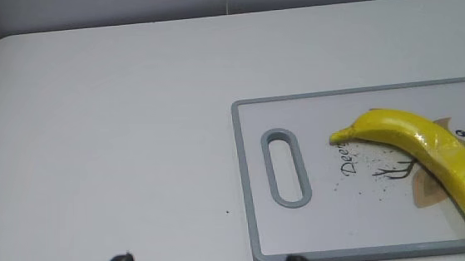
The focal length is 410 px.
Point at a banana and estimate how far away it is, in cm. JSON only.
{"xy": [410, 131], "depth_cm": 41.2}
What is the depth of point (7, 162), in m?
0.490
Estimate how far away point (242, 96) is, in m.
0.526
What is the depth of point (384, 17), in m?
0.607
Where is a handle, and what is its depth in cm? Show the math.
Pixel: (275, 135)
Endpoints: (267, 173), (303, 163)
Span in pixels = √((303 − 267)² + (173 − 163)²) = 37 px
Real span ≈ 4.0 cm
Distance = focal length × real span / span in pixels = 410 × 4.0 / 37 = 44.3 cm
